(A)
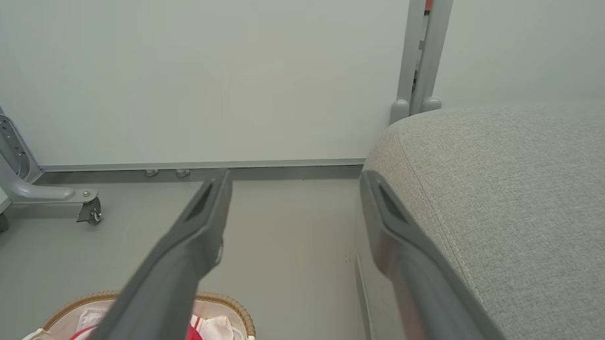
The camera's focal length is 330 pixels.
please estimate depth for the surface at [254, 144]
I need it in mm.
791 mm
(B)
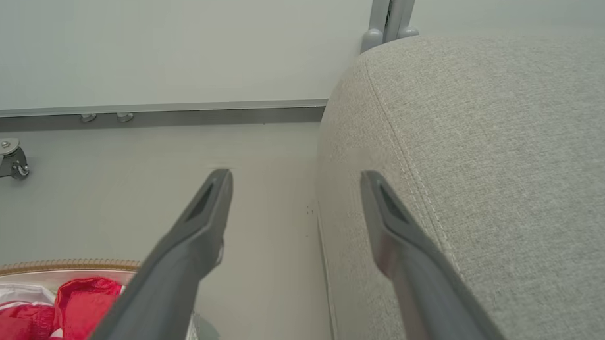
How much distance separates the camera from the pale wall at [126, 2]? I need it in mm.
532 mm
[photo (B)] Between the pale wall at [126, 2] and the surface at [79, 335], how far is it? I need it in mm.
519 mm
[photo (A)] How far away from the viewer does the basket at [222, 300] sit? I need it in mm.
439 mm
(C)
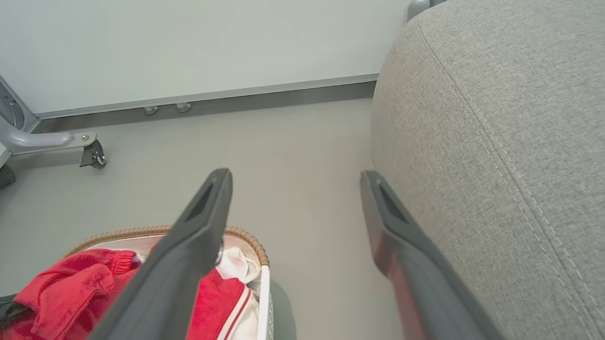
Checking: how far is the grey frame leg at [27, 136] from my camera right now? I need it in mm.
681 mm
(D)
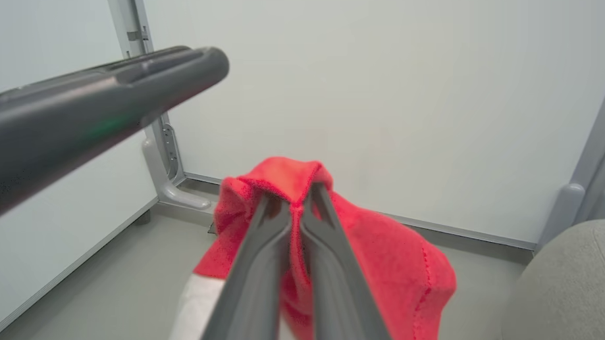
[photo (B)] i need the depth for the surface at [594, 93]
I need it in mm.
250 mm
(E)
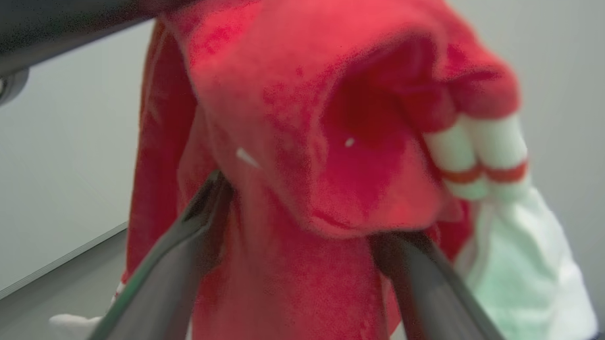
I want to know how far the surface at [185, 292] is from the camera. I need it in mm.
73 mm
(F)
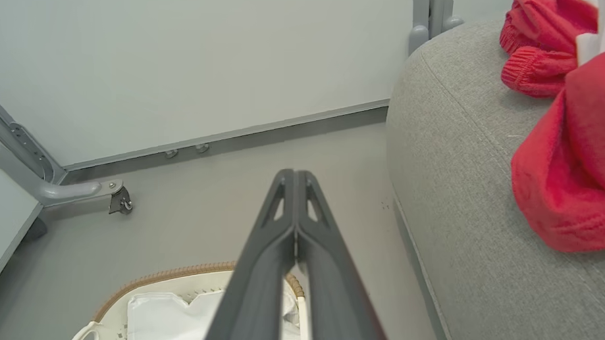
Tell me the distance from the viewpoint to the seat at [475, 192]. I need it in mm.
269 mm
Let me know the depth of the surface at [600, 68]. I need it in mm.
178 mm
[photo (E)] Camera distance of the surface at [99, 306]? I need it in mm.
602 mm
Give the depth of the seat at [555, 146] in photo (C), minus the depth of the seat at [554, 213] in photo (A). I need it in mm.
-72 mm
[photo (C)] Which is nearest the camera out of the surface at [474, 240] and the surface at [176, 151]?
the surface at [474, 240]
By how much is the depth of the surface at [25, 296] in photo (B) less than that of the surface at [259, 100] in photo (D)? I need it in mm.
394 mm
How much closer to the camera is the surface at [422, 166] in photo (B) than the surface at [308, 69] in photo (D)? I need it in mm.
452 mm
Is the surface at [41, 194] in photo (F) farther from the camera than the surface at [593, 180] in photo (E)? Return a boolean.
true
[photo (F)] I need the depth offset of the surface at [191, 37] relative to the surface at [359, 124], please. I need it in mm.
-200 mm
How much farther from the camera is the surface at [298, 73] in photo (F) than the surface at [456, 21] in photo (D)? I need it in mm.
141 mm
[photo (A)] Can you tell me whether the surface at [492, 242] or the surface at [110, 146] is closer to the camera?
the surface at [492, 242]
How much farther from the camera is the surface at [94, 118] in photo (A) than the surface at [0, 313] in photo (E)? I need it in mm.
183 mm
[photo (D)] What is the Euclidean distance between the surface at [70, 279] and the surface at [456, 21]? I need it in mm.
984 mm
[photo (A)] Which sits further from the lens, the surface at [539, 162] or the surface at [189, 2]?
the surface at [189, 2]
